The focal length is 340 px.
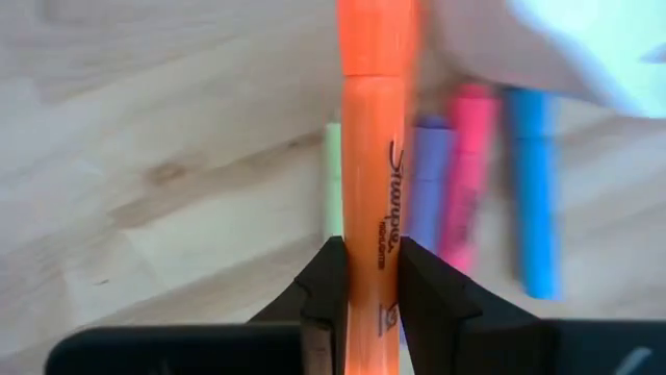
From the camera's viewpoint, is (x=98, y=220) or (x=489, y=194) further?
(x=489, y=194)

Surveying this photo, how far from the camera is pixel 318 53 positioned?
0.146 metres

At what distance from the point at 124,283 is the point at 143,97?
0.095 meters

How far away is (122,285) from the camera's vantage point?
0.558 feet

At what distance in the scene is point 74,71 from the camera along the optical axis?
0.134 m

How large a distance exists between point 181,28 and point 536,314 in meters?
0.262

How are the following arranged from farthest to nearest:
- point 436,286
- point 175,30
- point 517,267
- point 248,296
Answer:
1. point 517,267
2. point 248,296
3. point 175,30
4. point 436,286

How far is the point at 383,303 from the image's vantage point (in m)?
0.092

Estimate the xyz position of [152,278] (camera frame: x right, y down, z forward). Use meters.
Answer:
(-0.094, 0.045, 0.171)

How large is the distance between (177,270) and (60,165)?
2.76 inches

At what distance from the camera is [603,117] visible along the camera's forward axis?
0.179 metres

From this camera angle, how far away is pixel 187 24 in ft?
0.441

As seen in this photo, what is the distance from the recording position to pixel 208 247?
6.69 inches

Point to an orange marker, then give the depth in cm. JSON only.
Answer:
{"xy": [374, 177], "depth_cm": 8.6}

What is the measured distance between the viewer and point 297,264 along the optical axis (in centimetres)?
18.1

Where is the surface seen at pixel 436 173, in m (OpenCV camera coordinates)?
(0.047, -0.008, 0.157)

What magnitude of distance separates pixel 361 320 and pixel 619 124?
0.187m

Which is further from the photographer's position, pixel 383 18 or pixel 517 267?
pixel 517 267
